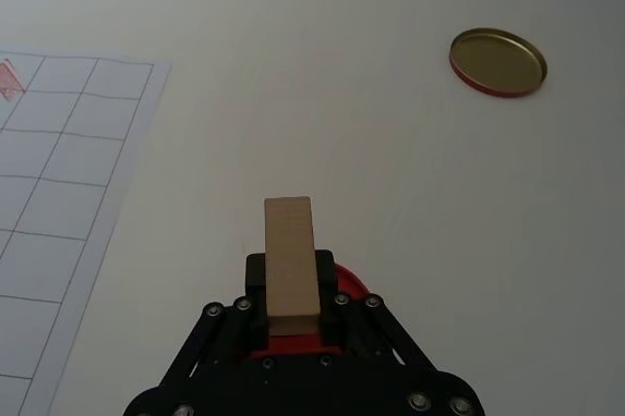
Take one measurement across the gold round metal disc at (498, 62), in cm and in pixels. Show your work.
True size ≈ 6.2 cm
Edges: (454, 41), (540, 83)
Size in the image = √((540 - 454)² + (83 - 41)²) = 96 px
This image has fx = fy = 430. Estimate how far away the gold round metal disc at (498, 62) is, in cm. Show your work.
Distance = focal length · true size / size in the image = 430 · 6.2 / 96 = 27.8 cm
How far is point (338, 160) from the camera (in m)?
0.25
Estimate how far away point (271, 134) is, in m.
0.26
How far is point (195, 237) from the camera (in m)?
0.23
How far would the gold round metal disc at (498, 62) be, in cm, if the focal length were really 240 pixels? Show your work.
Distance = focal length · true size / size in the image = 240 · 6.2 / 96 = 15.5 cm
